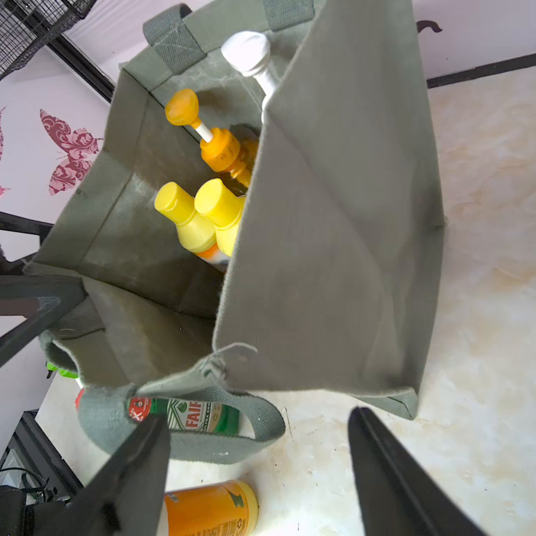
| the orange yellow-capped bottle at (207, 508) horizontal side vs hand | Left |
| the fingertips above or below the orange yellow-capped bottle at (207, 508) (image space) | Above |
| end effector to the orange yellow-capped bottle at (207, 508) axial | 9.2 cm |
